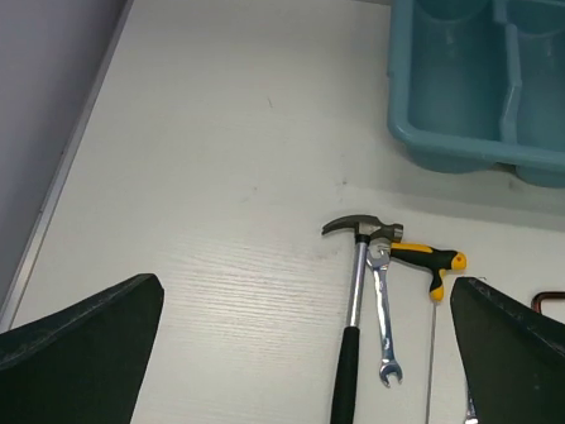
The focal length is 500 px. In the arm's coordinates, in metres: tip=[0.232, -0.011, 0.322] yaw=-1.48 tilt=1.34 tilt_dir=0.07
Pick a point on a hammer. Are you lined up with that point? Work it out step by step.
Hammer: pixel (353, 348)
Going straight down, the gripper lands at: (283, 408)
Offset right in the picture ≈ 0.061 m
Offset up in the picture ≈ 0.051 m
Picture right, in the arm's axes = (cos(yaw), sin(yaw)) = (cos(-1.48), sin(-1.48)) = (0.091, -0.996)
Picture up, in the arm's axes = (-sin(yaw), cos(yaw)) = (0.996, 0.091)
Move = offset right × picture right + offset up × picture up = 0.061 × (0.091, -0.996) + 0.051 × (0.996, 0.091) = (0.056, -0.056) m
Target = tip + move = (0.232, -0.011) + (0.056, -0.056) = (0.288, -0.067) m
Length of the move = √(0.056² + (-0.056)²) = 0.079 m
Lined up (within 0.02 m)? 0.079 ≥ 0.02, so no
